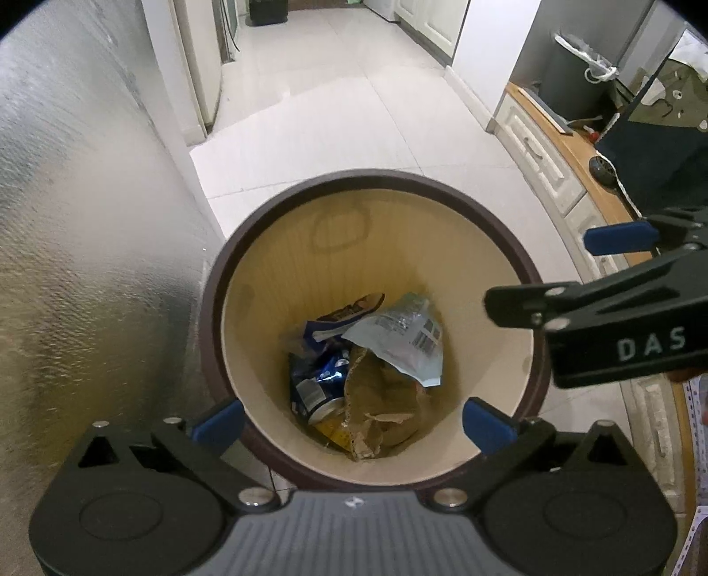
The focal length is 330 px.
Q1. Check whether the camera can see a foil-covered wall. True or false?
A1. true

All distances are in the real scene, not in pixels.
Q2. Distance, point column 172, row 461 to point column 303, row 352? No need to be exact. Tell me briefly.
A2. The distance is about 29 centimeters.

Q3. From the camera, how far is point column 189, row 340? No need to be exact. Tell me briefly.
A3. About 32 centimeters from the camera.

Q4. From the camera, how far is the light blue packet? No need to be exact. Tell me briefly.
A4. The light blue packet sits about 34 centimeters away.

